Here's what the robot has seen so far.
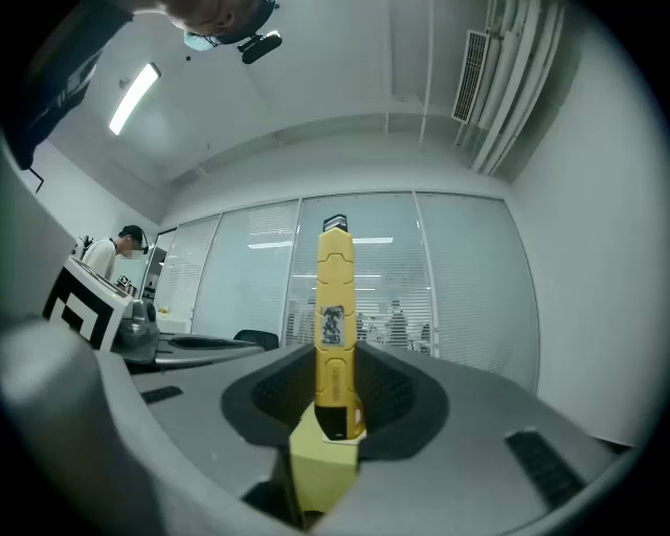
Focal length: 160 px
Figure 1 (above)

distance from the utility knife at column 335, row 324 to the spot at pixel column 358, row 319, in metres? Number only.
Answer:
0.96
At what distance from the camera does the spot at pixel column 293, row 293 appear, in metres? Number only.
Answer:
1.12
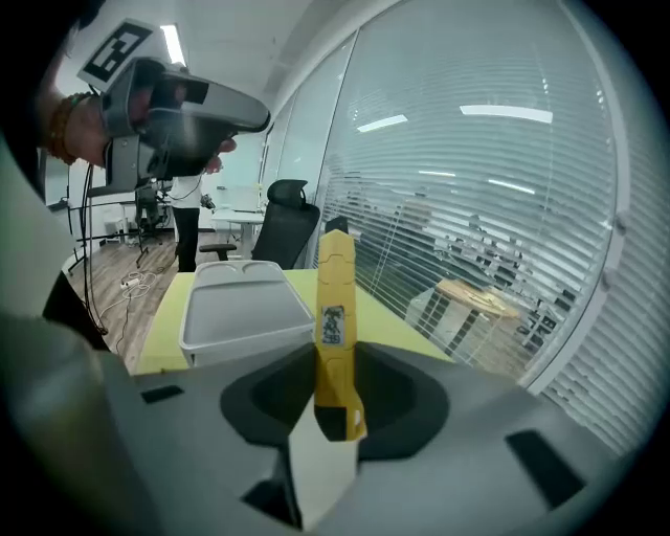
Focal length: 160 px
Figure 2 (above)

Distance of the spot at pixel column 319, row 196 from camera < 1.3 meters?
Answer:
Yes.
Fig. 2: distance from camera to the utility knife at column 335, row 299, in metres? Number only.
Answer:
0.11
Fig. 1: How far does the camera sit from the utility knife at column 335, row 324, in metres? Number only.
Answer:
0.11
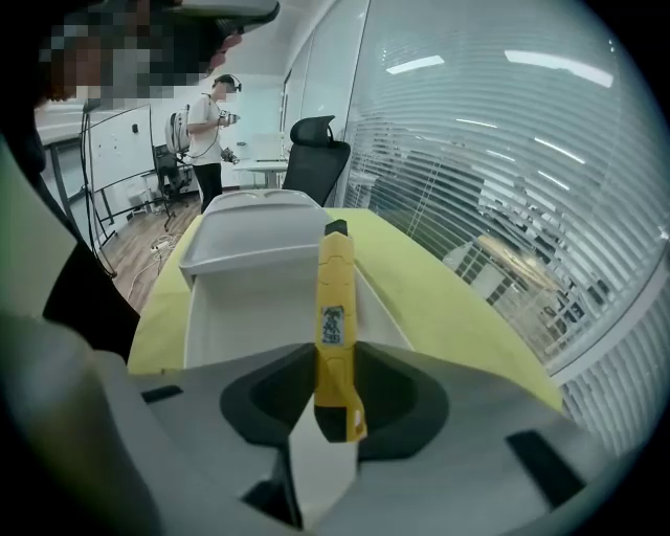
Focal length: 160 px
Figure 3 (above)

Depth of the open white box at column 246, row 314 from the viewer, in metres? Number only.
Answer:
0.17
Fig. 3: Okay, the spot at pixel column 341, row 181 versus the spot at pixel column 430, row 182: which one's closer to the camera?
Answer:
spot at pixel column 430, row 182
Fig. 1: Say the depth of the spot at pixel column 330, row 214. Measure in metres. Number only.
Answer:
1.30
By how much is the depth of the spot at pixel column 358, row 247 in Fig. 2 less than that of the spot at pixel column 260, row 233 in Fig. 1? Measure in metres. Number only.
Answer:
0.72
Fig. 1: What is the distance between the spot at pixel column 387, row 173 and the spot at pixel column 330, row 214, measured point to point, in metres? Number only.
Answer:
0.71
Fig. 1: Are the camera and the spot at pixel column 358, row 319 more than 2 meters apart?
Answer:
No.
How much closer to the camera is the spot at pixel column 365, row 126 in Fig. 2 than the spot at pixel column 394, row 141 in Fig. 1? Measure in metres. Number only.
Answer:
1.01
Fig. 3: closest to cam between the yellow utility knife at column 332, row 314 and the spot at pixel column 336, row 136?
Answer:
yellow utility knife at column 332, row 314
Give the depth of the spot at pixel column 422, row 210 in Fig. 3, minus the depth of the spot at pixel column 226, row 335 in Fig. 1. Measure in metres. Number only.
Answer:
-0.64
